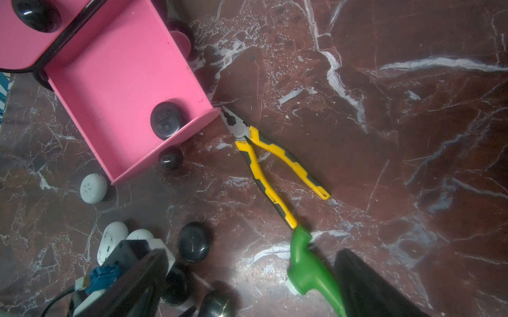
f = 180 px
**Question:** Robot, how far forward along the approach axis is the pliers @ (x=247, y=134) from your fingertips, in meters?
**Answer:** 0.160

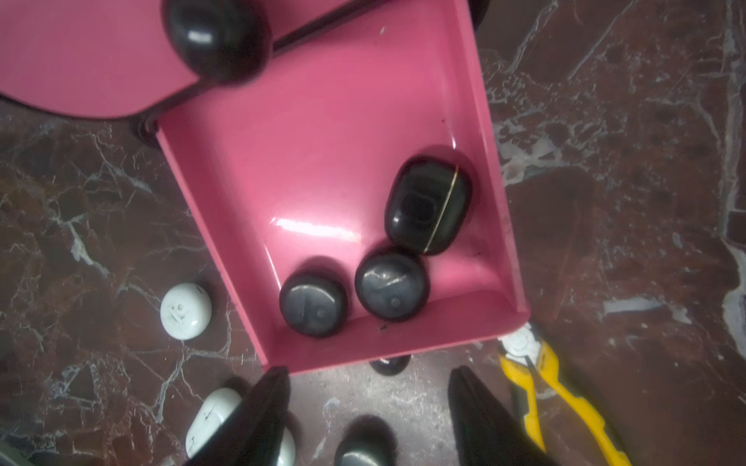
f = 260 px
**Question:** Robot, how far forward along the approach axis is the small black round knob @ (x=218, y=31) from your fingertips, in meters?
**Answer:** 0.026

